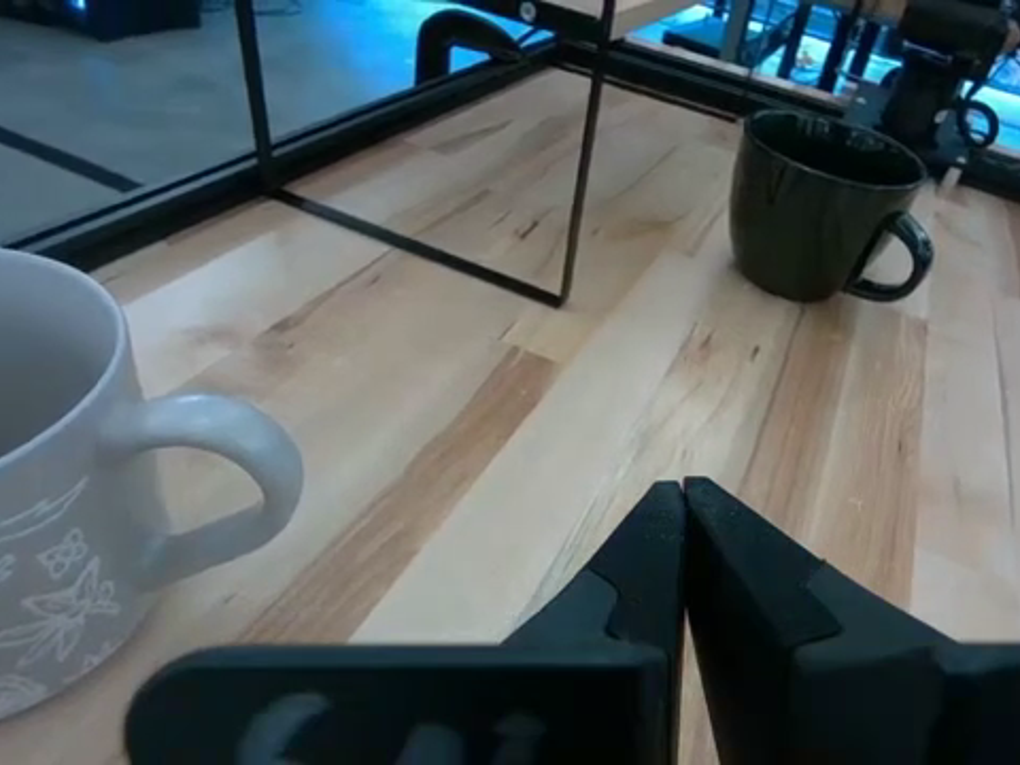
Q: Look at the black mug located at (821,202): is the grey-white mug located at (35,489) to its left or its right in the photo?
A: left
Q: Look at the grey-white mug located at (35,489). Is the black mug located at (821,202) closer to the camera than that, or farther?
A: farther
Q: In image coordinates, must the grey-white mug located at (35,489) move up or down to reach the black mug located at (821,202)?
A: up
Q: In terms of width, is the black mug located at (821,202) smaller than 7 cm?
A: no
